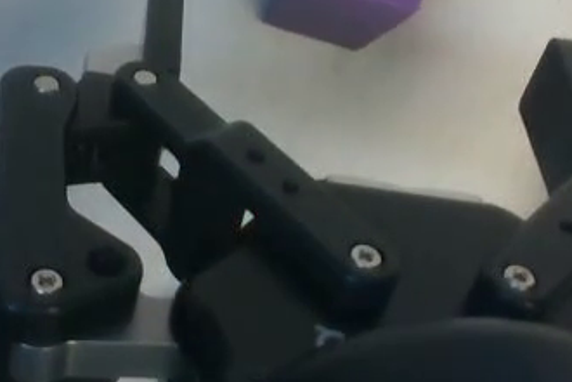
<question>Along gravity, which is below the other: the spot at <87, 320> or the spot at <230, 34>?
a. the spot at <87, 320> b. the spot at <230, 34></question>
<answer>b</answer>
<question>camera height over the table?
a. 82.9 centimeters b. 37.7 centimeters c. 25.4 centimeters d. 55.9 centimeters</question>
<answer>c</answer>
